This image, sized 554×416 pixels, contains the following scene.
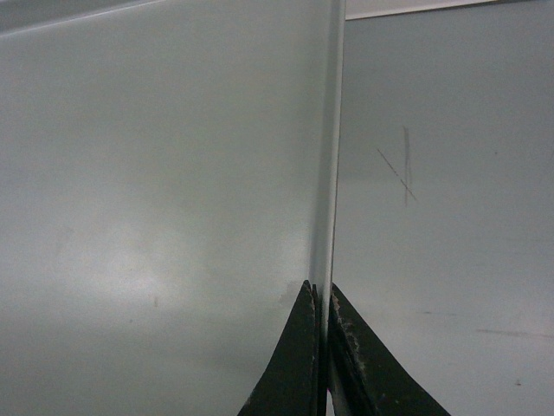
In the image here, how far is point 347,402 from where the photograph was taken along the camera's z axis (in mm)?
75

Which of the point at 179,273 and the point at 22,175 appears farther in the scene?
the point at 22,175

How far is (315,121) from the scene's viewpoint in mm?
132

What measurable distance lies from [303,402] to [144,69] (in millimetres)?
171

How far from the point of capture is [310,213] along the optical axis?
117 mm

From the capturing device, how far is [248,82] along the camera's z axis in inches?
5.92

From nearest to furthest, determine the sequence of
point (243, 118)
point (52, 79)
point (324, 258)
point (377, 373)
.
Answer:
point (377, 373) → point (324, 258) → point (243, 118) → point (52, 79)

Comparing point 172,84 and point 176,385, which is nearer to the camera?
point 176,385

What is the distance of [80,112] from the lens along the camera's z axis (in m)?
0.17

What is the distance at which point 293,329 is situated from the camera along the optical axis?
78 millimetres

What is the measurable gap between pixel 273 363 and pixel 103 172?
12.2 centimetres

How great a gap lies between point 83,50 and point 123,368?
175 mm

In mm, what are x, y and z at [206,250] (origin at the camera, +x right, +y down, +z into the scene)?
(-27, 13, 123)

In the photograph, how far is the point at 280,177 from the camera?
0.13 m

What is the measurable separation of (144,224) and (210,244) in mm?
31

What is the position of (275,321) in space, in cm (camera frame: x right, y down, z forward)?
(-0.2, 3.3, 10.6)

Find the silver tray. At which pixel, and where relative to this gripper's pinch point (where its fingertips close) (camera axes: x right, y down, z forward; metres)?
(173, 173), offset (-0.053, -0.040, 0.039)

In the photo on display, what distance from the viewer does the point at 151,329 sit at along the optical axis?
0.12m
